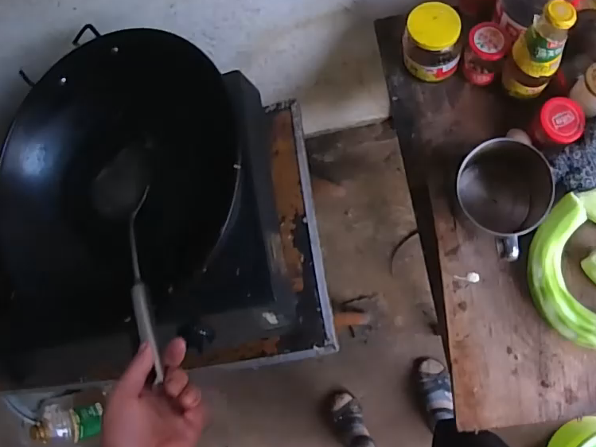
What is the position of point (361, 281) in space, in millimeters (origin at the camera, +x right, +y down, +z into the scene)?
(169, 154, 1283)

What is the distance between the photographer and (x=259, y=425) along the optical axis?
4.216 feet

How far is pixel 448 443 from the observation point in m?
0.868

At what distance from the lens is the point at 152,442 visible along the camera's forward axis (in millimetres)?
347

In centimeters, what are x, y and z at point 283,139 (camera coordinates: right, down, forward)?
(-2.5, -13.0, 75.4)

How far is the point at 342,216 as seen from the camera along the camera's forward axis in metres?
1.308

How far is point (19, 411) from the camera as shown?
1246 millimetres

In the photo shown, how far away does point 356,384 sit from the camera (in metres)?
1.256

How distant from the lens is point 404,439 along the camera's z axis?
1210 millimetres

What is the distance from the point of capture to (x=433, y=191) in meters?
0.693

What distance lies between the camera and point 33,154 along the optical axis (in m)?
0.610

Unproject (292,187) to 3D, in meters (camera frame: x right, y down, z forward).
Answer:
(-0.009, -0.054, 0.739)
